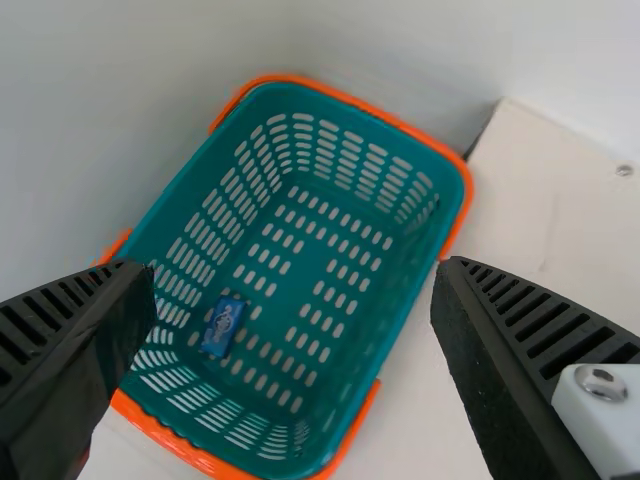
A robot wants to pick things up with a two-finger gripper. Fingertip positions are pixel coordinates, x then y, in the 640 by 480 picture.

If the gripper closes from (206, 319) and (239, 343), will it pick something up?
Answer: Yes

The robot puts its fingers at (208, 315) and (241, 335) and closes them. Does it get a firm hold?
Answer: Yes

